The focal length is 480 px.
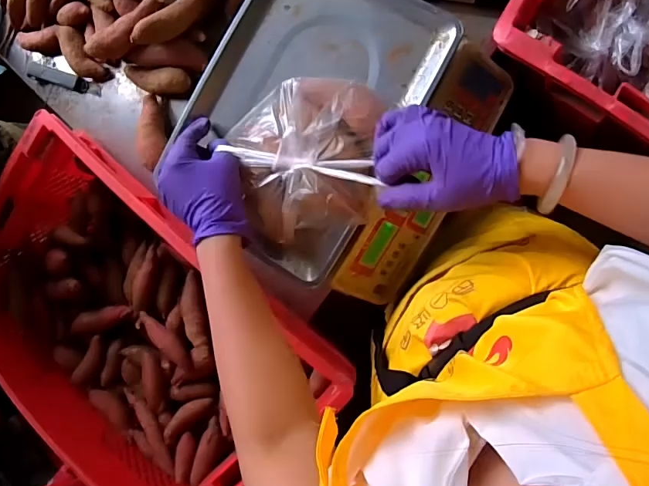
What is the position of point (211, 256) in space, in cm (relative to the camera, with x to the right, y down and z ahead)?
(-10.9, 1.4, 45.4)

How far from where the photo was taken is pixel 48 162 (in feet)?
2.25

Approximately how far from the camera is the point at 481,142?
0.37 metres

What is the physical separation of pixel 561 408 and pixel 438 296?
0.767ft

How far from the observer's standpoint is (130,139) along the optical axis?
0.68 m

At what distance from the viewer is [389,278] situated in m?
0.58

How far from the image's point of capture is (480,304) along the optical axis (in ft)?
1.30

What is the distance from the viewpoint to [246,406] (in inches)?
15.99

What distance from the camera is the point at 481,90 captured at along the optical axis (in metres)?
0.52

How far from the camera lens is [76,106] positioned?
71.8cm

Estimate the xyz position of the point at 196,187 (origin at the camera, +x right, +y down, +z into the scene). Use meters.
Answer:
(-0.127, -0.054, 0.457)

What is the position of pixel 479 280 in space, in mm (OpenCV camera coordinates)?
(140, 36, 414)

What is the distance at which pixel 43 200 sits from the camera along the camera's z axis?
739 mm

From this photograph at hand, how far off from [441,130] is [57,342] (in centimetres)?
78.6

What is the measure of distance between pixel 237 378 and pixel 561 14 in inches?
23.13
